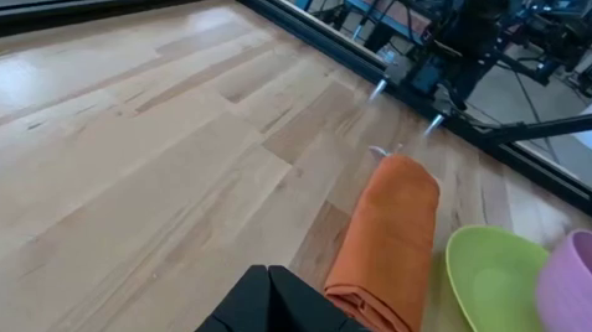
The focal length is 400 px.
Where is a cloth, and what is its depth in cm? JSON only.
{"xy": [376, 281], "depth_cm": 28.1}
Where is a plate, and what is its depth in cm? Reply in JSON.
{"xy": [495, 260], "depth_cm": 41.5}
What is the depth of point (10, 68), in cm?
33.2
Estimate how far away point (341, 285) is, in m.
0.277
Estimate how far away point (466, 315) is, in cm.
30.7
